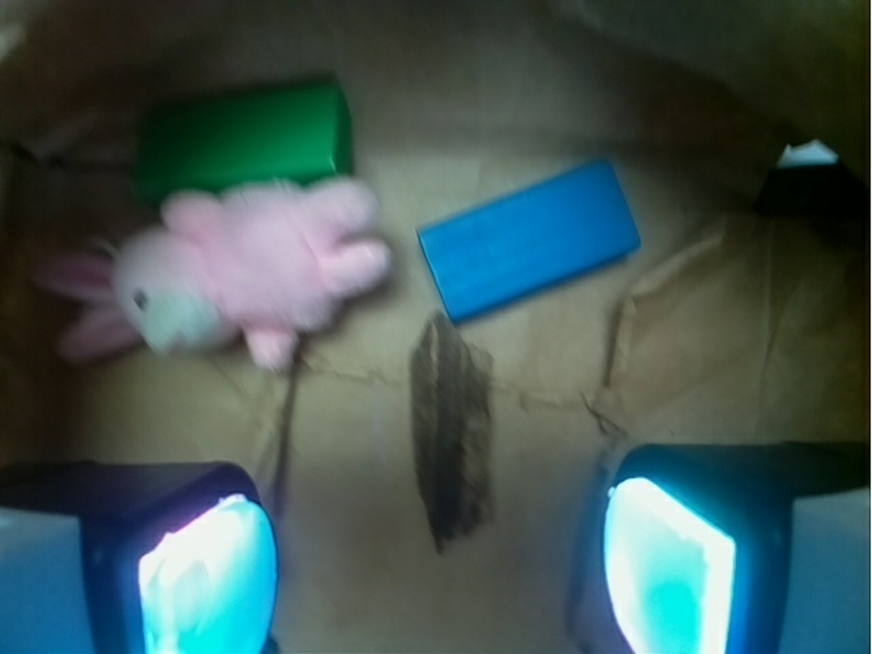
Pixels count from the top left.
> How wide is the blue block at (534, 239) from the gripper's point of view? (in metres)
approximately 0.028 metres
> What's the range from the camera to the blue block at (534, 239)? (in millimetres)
approximately 132 millimetres
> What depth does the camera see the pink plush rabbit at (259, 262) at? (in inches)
approximately 4.5 inches
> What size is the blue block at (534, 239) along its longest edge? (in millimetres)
approximately 61 millimetres
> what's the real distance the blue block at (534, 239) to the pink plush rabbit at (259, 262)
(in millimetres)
approximately 78 millimetres
